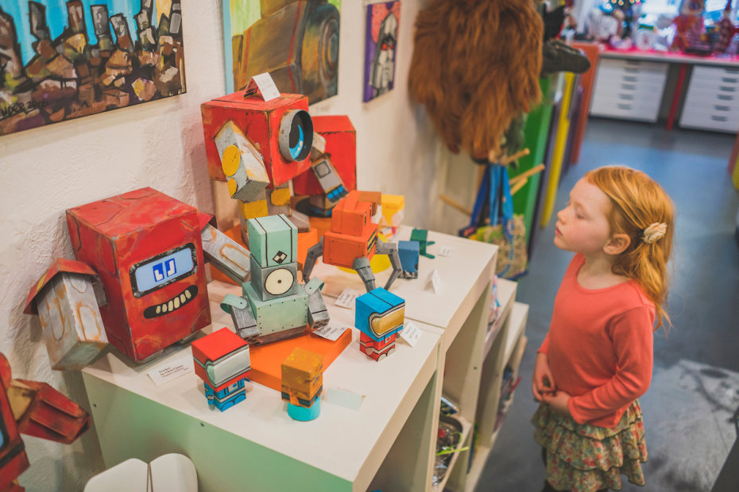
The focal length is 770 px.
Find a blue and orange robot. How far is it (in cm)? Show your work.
Location: (379, 321)
Endpoints: (375, 359), (381, 287)
Apparent size = √((381 − 375)² + (359 − 287)²) = 72 px
Real size ≈ 13.2 cm
Depth = focal length × real size ÷ apparent size = 770 × 13.2 ÷ 72 = 141.2 cm
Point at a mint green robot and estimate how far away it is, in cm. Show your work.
Location: (275, 286)
Endpoints: (272, 215), (276, 339)
Apparent size = √((276 − 272)² + (339 − 215)²) = 124 px
Real size ≈ 22.1 cm
Depth = focal length × real size ÷ apparent size = 770 × 22.1 ÷ 124 = 137.2 cm
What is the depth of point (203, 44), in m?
1.532
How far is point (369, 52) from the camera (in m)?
2.192
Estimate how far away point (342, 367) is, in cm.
138.3
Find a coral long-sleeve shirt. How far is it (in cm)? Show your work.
Location: (599, 346)
Endpoints: (582, 255), (604, 425)
Apparent size = √((604 − 582)² + (425 − 255)²) = 171 px
Real size ≈ 40.0 cm
Depth = focal length × real size ÷ apparent size = 770 × 40.0 ÷ 171 = 180.1 cm
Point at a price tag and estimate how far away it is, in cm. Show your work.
Location: (172, 370)
Endpoints: (151, 378), (193, 362)
Apparent size = √((193 − 151)² + (378 − 362)²) = 45 px
Real size ≈ 8.0 cm
Depth = focal length × real size ÷ apparent size = 770 × 8.0 ÷ 45 = 136.9 cm
